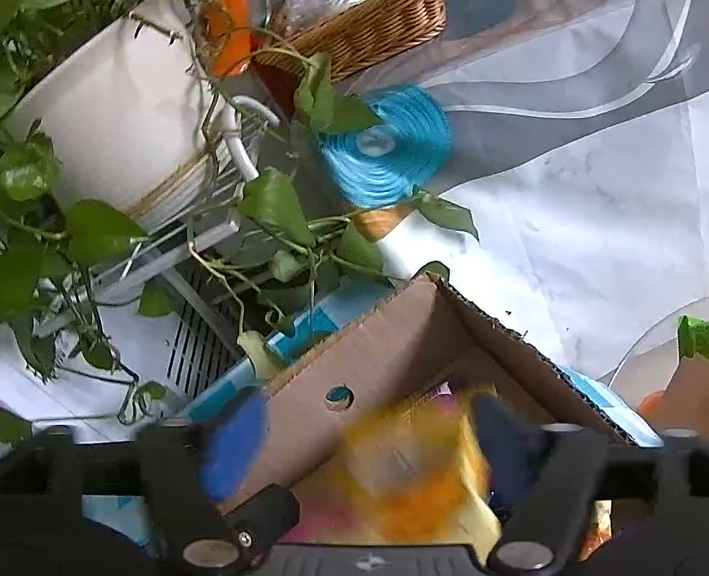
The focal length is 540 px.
Query: Straight-line distance, pixel (97, 424) to pixel (269, 209)?
[1] 66.0 inches
[2] 13.2 inches
[3] 38.6 inches
[4] 22.6 inches
Result: [2]
Query: Give the depth of pixel (308, 155) relative to the camera.
[1] 9.5 inches
[2] 16.8 inches
Result: [2]
Query: What is the depth value of pixel (89, 234)?
[1] 23.6 inches
[2] 12.6 inches
[3] 3.6 inches
[4] 6.7 inches
Result: [2]
Query: Less than 3 inches from the camera: is that where pixel (458, 561) is?
[1] No
[2] Yes
Result: [2]
Query: Tell me the distance from the camera to pixel (97, 424).
[1] 3.7 inches
[2] 6.5 inches
[3] 11.4 inches
[4] 20.2 inches
Result: [4]
Query: Which one is less deep in the scene, pixel (520, 190) or pixel (269, 209)?
[1] pixel (269, 209)
[2] pixel (520, 190)
Result: [1]
Query: Between pixel (308, 155) and pixel (520, 190), how far is it?
[1] 2.7 inches
[2] 11.5 inches
[3] 4.3 inches
[4] 7.1 inches
Result: [4]
Query: Find the depth of pixel (12, 378).
[1] 7.8 inches
[2] 17.1 inches
Result: [2]
